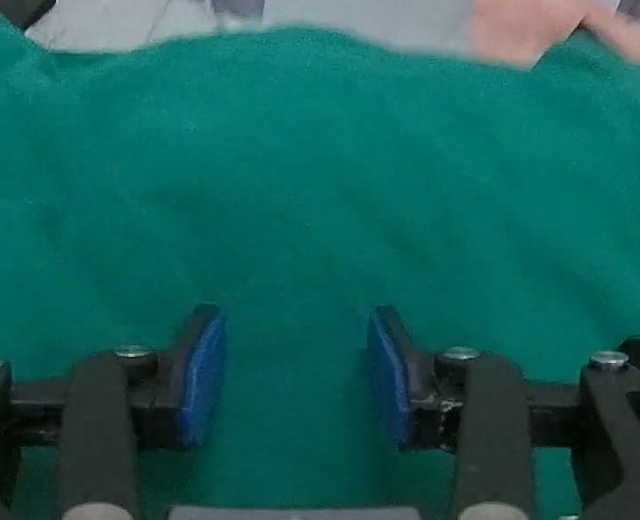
> What's the range from the camera to the spot at pixel <273, 4>?
1. 0.470 m 2. 1.008 m
1.
> Verify: the spot at pixel <458, 371> has smaller depth from the camera than the spot at pixel <110, 420>.
1. Yes 2. No
2.
> Find the distance between the spot at pixel <436, 421> and the camera.
1. 0.211 m 2. 0.103 m 3. 0.148 m
2.
> Along the viewing direction, how far away is the spot at pixel <526, 426>?
1. 0.086 m 2. 0.156 m 3. 0.047 m
1.
> Between the spot at pixel <563, 2> and the spot at pixel <320, 19>, which is further from where the shot was taken?
1. the spot at pixel <563, 2> 2. the spot at pixel <320, 19>
1.
